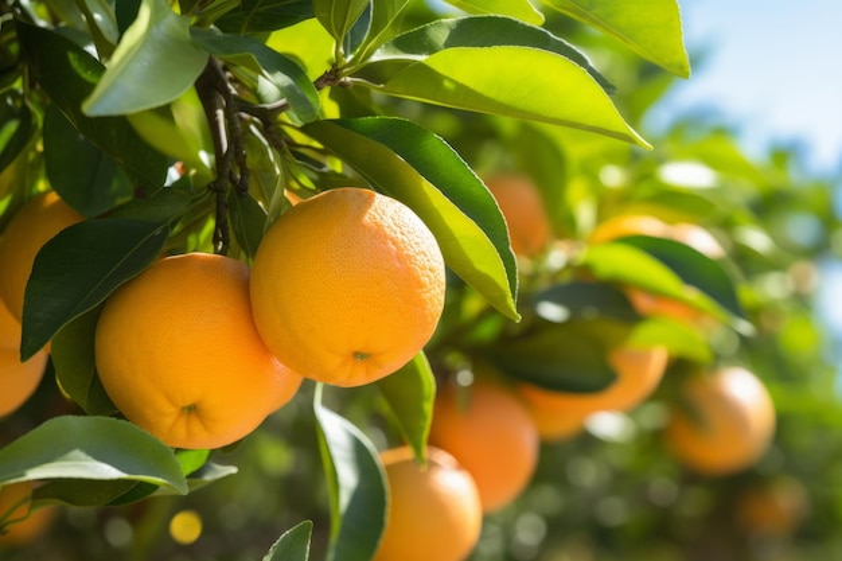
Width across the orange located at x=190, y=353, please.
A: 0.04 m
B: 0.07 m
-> B
